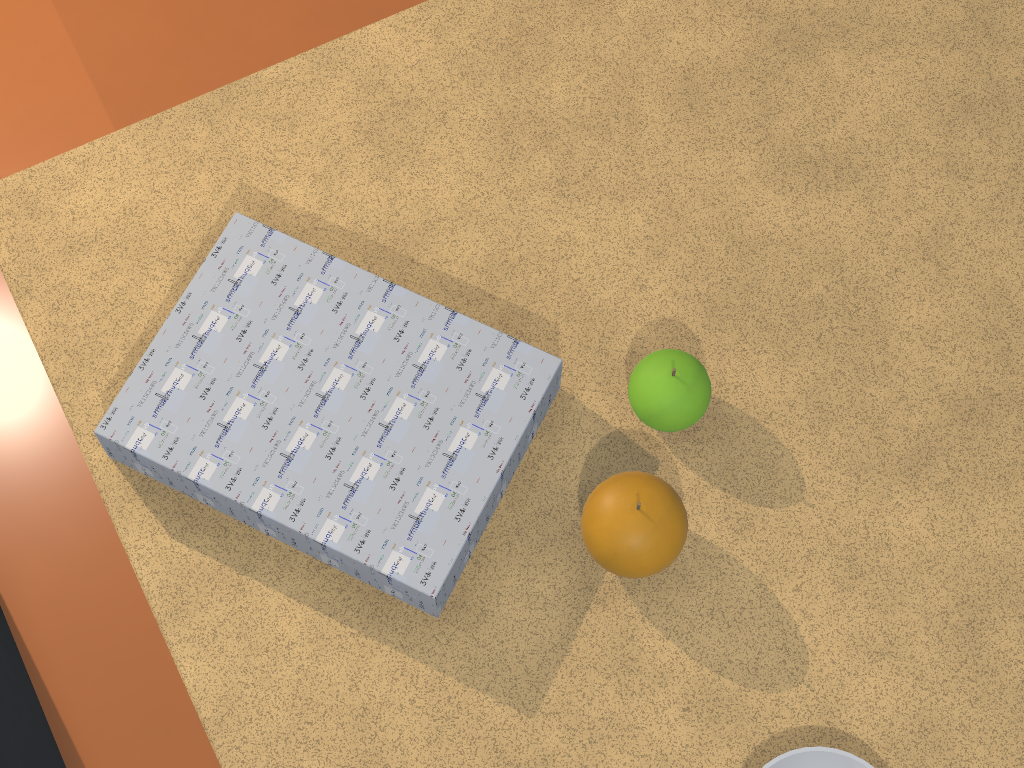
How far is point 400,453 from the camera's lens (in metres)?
1.212

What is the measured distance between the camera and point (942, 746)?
1181mm

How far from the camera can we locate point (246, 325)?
1.253 meters

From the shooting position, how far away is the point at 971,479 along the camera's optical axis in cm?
126.4

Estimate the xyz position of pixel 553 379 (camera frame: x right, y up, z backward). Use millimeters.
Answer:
(32, 3, -1243)

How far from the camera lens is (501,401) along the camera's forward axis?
1.229 metres

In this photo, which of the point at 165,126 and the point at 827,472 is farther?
the point at 165,126

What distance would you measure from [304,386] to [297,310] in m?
0.065

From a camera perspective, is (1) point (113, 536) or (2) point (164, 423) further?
(1) point (113, 536)

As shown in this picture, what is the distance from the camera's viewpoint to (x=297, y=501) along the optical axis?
1.196 metres

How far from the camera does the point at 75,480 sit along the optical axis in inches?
76.55

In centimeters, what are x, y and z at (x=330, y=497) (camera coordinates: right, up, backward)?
(-13.4, -8.4, -119.8)

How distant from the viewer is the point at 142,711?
1.835 meters

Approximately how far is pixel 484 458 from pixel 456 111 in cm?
34.4

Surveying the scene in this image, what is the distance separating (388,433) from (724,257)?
327mm

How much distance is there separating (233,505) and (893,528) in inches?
19.79

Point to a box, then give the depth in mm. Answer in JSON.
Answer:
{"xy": [333, 411], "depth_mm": 1225}

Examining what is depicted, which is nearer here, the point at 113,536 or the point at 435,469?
the point at 435,469
